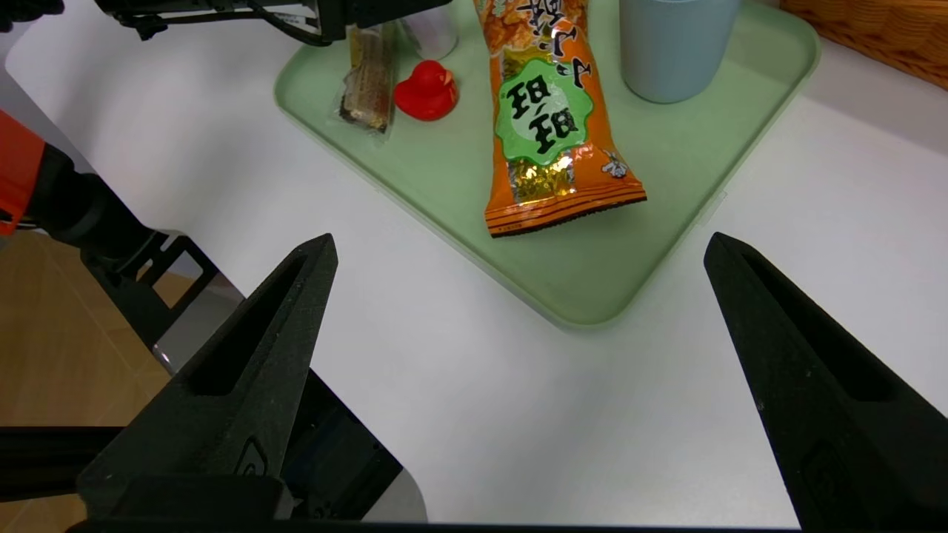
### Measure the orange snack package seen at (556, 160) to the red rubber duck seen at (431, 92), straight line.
0.124 meters.

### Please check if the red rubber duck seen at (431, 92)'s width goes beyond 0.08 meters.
No.

